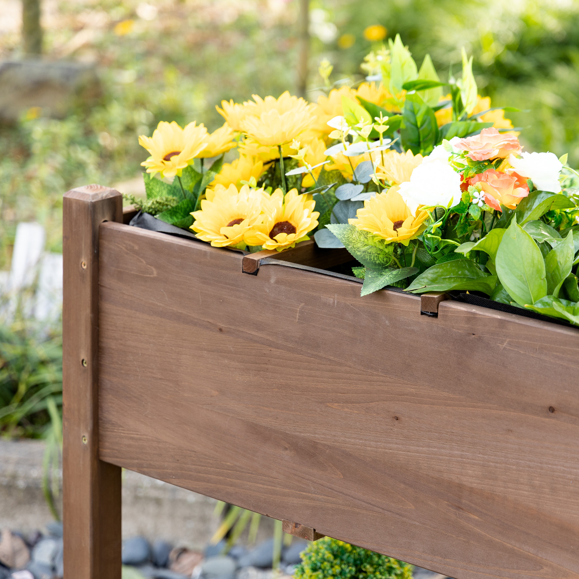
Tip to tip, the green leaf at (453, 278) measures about 0.082 meters.
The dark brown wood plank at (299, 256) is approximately 0.023 meters in width.
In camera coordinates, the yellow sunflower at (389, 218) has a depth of 0.981 meters.
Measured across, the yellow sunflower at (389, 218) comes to 0.068 meters.
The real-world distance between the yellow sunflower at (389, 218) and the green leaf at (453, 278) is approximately 0.086 meters.
